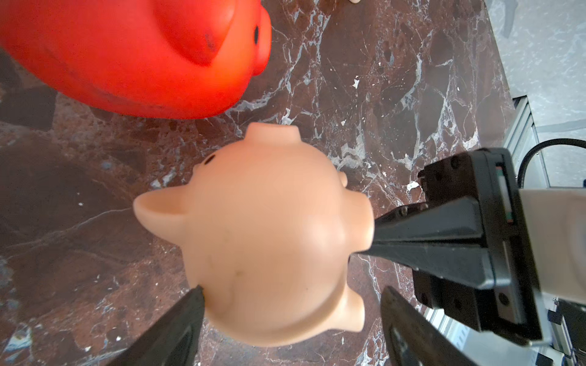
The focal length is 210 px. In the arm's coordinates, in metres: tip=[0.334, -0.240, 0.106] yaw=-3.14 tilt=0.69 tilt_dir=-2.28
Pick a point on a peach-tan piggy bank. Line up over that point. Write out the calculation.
Peach-tan piggy bank: at (265, 221)
Where the gripper would land: (291, 298)
Error right in the picture ~ -0.015 m
Error up in the picture ~ 0.034 m
Picture right, in the arm's axes = (cos(yaw), sin(yaw)) = (cos(-3.14), sin(-3.14)) = (-1.000, -0.002)
Picture up, in the arm's axes = (-sin(yaw), cos(yaw)) = (0.002, -1.000)
Move = error right * picture right + error up * picture up = -0.015 * (-1.000, -0.002) + 0.034 * (0.002, -1.000) = (0.015, -0.034) m
Target = tip + move = (0.334, -0.240) + (0.015, -0.034) = (0.349, -0.274) m
Distance to move = sqrt(0.015**2 + (-0.034)**2) = 0.037 m
Lined up before moving (within 0.02 m)? 0.037 >= 0.02, so no
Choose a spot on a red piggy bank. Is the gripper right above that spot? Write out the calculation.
Red piggy bank: at (163, 59)
Where the gripper would land: (291, 298)
Error right in the picture ~ -0.053 m
Error up in the picture ~ 0.094 m
Picture right, in the arm's axes = (cos(yaw), sin(yaw)) = (cos(-3.14), sin(-3.14)) = (-1.000, -0.002)
Picture up, in the arm's axes = (-sin(yaw), cos(yaw)) = (0.002, -1.000)
Move = error right * picture right + error up * picture up = -0.053 * (-1.000, -0.002) + 0.094 * (0.002, -1.000) = (0.053, -0.094) m
Target = tip + move = (0.334, -0.240) + (0.053, -0.094) = (0.387, -0.334) m
Distance to move = sqrt(0.053**2 + (-0.094)**2) = 0.108 m
Lined up (within 0.02 m)? 0.108 >= 0.02, so no
